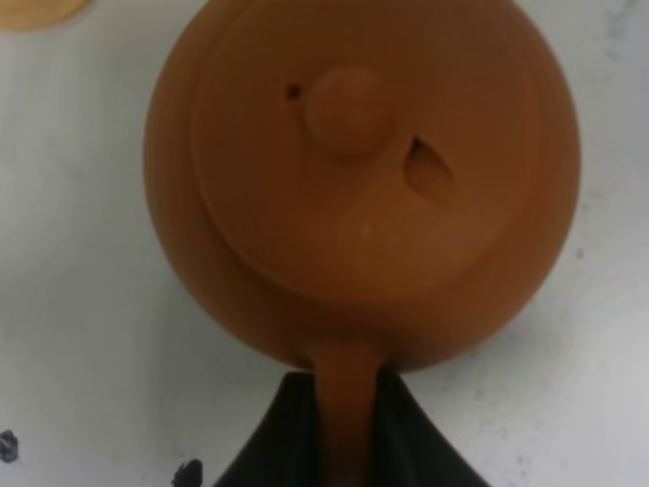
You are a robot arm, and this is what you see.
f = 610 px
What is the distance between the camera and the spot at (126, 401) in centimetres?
19.4 centimeters
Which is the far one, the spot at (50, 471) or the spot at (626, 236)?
The spot at (50, 471)
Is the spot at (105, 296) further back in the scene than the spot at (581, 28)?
Yep
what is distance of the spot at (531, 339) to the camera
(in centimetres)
16.8 centimeters
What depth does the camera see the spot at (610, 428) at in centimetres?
16.4 centimeters
